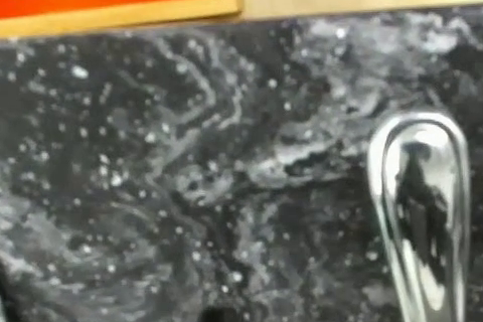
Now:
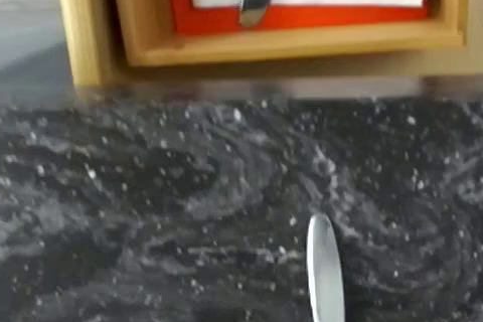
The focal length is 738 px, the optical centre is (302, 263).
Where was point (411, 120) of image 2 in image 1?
[79, 72]
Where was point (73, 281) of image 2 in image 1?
out of view
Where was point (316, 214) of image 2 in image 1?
out of view
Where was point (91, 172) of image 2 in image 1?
out of view
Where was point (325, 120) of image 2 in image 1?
out of view
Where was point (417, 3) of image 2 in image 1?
out of view
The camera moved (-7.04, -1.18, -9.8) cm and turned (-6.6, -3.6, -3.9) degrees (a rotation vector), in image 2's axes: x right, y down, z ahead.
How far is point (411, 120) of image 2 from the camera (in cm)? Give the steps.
Match in image 1: (79, 72)
Lens distortion: small
Corrected for the turn = (79, 72) rotated by (6.6, 3.6, 3.9) degrees = (138, -32)
Parallax in x = 138 − 411 = -273 px
Pixels from centre = 138 − 302 = -164 px
Depth = (focal length × move right − pixels from centre × move ahead) / parallax = (738 × (-7.04) − (-164) × (-9.8)) / (-273) = (-5195.52 − 1607.2) / (-273) = -6802.72 / (-273) = 24.9 cm
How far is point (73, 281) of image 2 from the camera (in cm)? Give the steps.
Match in image 1: out of view, so can't triangulate
Depth ≈ 28.0 cm
